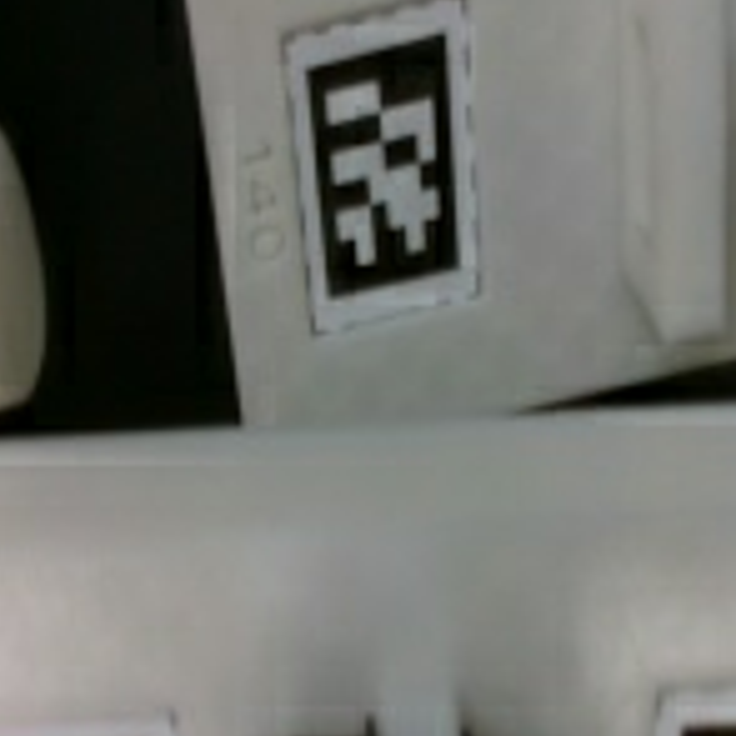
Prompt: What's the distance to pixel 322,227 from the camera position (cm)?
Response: Close to 11.6 cm.

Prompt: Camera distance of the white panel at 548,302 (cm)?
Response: I'd estimate 11.9 cm.

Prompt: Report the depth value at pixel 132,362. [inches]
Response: It's about 5.2 in away.

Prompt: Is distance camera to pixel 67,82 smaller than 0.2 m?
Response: Yes.

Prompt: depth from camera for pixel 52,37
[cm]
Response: 12.2 cm or so.

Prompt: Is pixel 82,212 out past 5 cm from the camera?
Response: Yes.

